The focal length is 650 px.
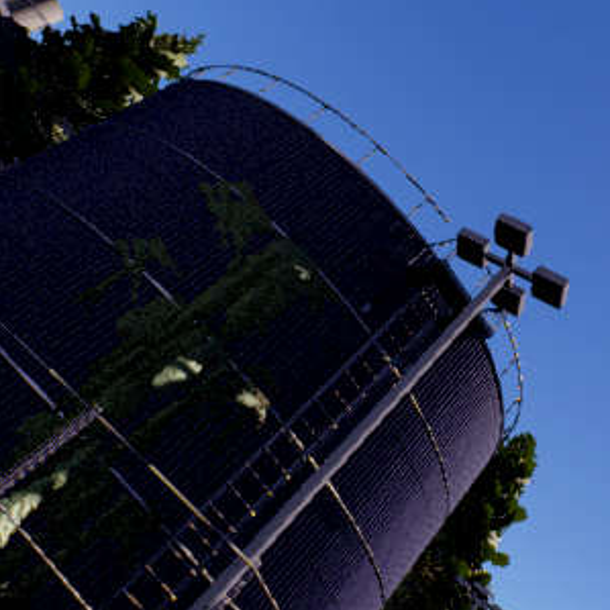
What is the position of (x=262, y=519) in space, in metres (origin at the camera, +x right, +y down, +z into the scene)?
(-0.75, 4.67, 15.77)

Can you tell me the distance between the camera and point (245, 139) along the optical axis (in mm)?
18527

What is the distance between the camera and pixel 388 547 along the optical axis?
61.1ft

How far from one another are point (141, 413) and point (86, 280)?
3.34 meters

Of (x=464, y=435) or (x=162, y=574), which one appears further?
(x=464, y=435)

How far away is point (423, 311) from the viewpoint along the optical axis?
58.7 ft

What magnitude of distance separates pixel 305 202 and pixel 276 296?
2823 mm

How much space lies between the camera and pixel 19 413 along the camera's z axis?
1471 cm

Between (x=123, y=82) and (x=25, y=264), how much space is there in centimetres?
1234

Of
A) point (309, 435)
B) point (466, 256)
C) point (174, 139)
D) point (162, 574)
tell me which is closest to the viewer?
point (466, 256)

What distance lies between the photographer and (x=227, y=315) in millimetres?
16016

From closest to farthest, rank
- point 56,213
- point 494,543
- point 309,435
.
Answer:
point 309,435 < point 56,213 < point 494,543

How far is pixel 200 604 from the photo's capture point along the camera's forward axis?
9579 millimetres

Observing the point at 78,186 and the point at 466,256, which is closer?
the point at 466,256

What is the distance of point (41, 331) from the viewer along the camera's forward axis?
15.5 m

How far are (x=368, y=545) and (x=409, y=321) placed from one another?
5.83m

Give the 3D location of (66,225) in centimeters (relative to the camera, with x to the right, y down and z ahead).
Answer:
(-550, -203, 1706)

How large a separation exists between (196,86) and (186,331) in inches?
366

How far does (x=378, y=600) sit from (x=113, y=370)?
10436mm

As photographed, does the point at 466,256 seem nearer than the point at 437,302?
Yes

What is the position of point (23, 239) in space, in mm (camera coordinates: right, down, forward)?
(-6355, -1669, 16940)

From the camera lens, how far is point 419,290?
1738cm

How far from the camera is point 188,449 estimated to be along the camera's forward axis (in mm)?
15198
